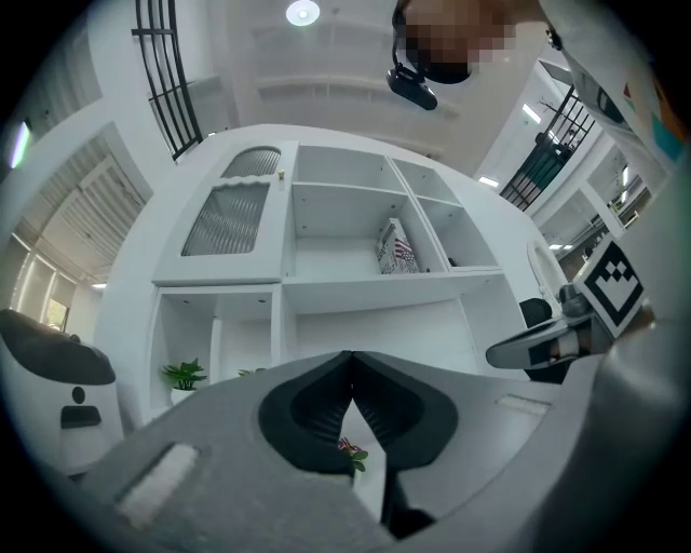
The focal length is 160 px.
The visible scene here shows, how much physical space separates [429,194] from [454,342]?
0.73m

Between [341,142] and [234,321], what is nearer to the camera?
[234,321]

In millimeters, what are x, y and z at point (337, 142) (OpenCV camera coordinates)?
(-94, -1215, 1287)

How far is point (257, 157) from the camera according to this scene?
0.48 meters

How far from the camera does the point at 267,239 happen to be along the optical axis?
313 mm

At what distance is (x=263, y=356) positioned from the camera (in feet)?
1.51

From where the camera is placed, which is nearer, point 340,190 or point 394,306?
point 340,190

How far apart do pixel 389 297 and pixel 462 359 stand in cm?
45.2

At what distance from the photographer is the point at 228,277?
26.0 centimetres

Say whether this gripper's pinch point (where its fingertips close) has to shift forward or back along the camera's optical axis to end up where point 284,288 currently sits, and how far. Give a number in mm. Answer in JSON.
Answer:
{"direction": "forward", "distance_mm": 197}

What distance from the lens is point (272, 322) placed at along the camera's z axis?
0.25 metres

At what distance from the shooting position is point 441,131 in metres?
3.17

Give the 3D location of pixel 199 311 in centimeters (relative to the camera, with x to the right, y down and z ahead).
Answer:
(-38.3, 10.3, 33.0)

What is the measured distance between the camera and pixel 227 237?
0.30 m

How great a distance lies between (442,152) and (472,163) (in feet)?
3.00

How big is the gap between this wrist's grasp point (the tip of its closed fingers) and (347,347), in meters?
0.45

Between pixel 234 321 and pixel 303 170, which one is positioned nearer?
pixel 234 321

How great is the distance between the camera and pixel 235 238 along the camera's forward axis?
307 mm

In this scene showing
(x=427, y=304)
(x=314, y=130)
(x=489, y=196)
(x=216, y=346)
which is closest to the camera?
(x=216, y=346)

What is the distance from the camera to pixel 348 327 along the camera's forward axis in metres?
0.54

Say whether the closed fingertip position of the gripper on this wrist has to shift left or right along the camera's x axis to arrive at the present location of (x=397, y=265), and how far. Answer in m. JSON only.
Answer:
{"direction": "right", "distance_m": 0.153}

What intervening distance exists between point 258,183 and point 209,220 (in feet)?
0.56

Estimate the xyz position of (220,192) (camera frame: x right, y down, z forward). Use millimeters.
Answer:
(-358, -225, 367)

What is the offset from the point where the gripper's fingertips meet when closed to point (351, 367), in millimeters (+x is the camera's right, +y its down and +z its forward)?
(-5, 10, -12)

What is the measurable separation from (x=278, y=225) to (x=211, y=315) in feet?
1.06

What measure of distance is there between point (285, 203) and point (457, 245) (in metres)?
0.69

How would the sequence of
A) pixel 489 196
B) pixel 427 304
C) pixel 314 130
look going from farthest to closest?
pixel 314 130 → pixel 489 196 → pixel 427 304
